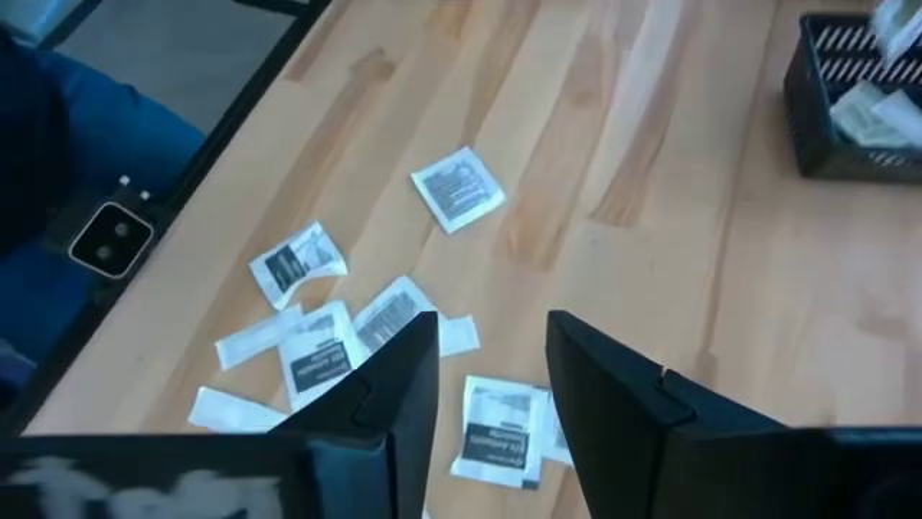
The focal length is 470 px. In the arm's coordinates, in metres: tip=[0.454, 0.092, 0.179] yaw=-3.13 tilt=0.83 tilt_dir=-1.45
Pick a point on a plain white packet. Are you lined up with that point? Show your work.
Plain white packet: at (303, 260)
Spot straight below the gripper: (515, 427)
Offset right in the picture ≈ -0.140 m
Offset up in the picture ≈ 0.110 m
Picture right, in the arm's axes = (cos(yaw), sin(yaw)) = (cos(-3.13), sin(-3.13)) = (-1.000, -0.012)
Picture up, in the arm's axes = (-sin(yaw), cos(yaw)) = (0.012, -1.000)
Move = offset right × picture right + offset up × picture up = -0.140 × (-1.000, -0.012) + 0.110 × (0.012, -1.000) = (0.141, -0.108) m
New position = tip + move = (0.454, 0.092) + (0.141, -0.108) = (0.595, -0.016) m
Distance to move = √(0.141² + (-0.108)²) = 0.178 m
Lined up (within 0.02 m)? 0.178 ≥ 0.02, so no
